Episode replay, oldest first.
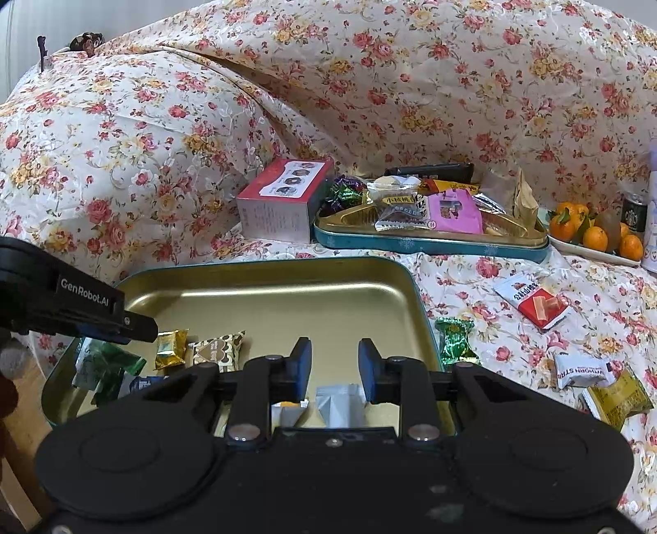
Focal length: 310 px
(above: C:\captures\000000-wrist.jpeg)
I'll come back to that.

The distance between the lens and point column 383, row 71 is 36.8 cm.
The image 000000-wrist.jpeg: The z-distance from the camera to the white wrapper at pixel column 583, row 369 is 17.3 cm.
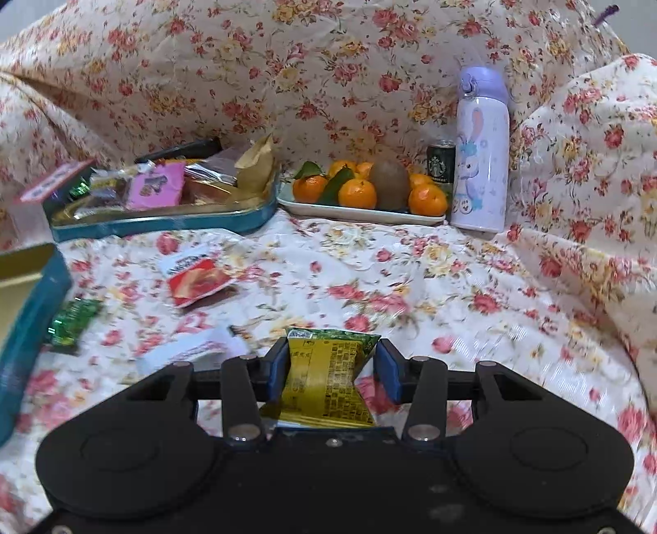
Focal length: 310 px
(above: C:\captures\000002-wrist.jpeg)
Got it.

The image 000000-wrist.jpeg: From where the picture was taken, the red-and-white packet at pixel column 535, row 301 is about 25.3 cm away.
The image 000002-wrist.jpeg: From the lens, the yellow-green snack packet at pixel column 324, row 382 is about 11.3 cm away.
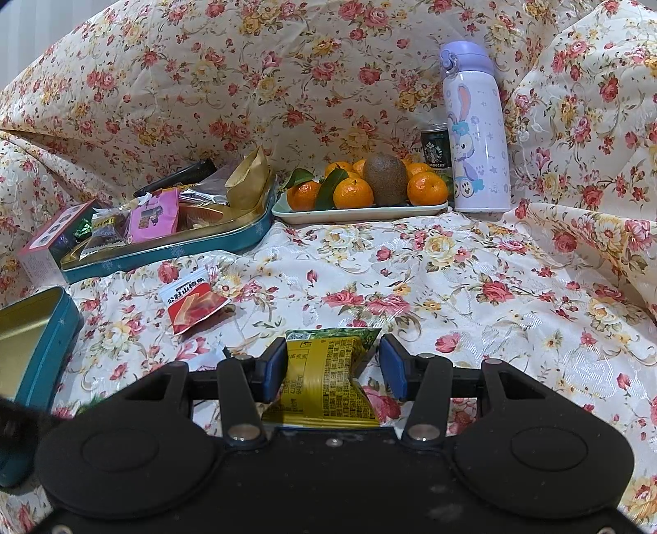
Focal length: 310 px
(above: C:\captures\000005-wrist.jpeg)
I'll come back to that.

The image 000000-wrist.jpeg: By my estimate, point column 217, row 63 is 40.2 cm from the camera.
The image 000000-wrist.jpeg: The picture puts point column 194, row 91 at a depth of 35.1 cm.
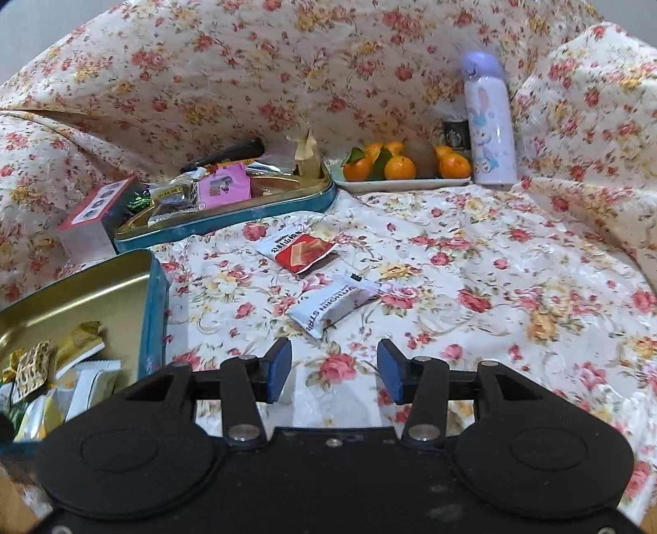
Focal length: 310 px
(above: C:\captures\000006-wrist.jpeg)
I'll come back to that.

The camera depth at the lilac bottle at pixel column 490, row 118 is 33.1 cm.
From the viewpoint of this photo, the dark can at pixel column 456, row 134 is 39.8 cm away.
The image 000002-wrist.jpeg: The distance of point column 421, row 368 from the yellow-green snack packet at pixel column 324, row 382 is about 3.9 cm.
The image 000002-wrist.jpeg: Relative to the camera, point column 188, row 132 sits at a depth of 39.6 cm.
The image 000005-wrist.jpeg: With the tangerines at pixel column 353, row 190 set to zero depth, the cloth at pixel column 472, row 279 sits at -9.2 cm.
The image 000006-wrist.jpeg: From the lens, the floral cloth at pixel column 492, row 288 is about 21.6 cm away.
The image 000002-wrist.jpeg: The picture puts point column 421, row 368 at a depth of 9.2 cm.
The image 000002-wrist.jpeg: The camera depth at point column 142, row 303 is 19.6 cm.
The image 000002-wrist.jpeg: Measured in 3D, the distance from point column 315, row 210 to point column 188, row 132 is 26.8 cm.
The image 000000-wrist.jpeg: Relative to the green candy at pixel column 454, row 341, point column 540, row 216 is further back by 19.8 cm.
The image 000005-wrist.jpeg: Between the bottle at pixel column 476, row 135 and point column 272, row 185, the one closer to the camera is the bottle at pixel column 476, row 135.
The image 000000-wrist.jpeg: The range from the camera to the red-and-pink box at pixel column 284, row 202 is 36.6 cm.
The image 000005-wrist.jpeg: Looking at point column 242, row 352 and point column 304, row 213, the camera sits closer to point column 242, row 352.
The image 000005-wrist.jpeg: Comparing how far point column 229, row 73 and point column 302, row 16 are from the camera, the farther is point column 229, row 73.
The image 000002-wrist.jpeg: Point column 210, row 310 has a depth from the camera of 19.6 cm.
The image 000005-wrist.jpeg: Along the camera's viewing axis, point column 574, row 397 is 10.8 cm out.
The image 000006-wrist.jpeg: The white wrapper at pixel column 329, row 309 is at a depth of 20.0 cm.
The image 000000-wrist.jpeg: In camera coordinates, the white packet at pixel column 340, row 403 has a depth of 17.6 cm.
